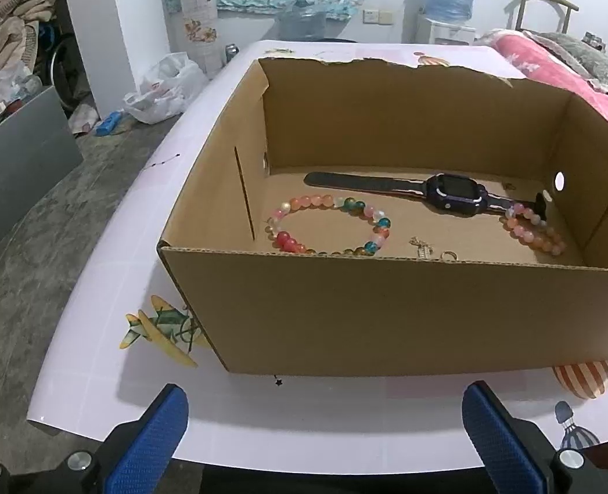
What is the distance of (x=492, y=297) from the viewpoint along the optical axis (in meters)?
0.128

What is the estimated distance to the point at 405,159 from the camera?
32.1cm

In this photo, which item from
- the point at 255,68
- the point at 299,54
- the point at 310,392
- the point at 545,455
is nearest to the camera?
the point at 545,455

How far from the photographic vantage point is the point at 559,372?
0.597 feet

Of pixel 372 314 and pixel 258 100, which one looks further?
pixel 258 100

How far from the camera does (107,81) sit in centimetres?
143.7

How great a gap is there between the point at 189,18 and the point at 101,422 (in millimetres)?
1992

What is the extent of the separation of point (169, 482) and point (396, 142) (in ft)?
2.305

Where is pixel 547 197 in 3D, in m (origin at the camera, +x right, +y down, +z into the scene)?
(0.245, -0.058, 0.300)

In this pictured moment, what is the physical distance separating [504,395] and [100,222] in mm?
1187

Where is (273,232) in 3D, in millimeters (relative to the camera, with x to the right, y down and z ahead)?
(-24, -11, 274)

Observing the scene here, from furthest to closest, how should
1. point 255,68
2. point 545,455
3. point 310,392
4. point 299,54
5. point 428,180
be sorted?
point 299,54 → point 428,180 → point 255,68 → point 310,392 → point 545,455

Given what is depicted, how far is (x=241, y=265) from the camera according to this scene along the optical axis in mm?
124

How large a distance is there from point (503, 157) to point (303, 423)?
0.985ft

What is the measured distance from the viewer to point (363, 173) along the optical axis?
1.063 feet

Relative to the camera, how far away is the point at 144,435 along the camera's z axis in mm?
76

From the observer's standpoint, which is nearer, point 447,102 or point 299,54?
point 447,102

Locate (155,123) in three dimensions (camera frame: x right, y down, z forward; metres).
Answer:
(-0.681, -0.579, 1.478)

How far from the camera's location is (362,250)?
0.824 feet

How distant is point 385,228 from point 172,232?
0.583 ft

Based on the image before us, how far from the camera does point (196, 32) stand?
1.612 metres

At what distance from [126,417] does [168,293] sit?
3.74 inches

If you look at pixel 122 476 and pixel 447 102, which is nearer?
pixel 122 476
